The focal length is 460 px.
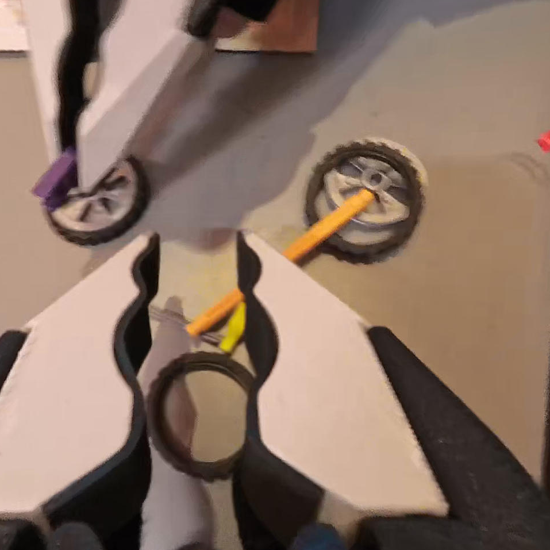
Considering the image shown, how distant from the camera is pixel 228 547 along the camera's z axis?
155 mm

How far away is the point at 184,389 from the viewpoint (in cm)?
17.1

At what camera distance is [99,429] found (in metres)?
0.069

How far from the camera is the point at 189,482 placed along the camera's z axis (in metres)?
0.160

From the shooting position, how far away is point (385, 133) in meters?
0.209

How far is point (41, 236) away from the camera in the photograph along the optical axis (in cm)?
18.8

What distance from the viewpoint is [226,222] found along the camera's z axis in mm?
193

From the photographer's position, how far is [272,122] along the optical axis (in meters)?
0.209
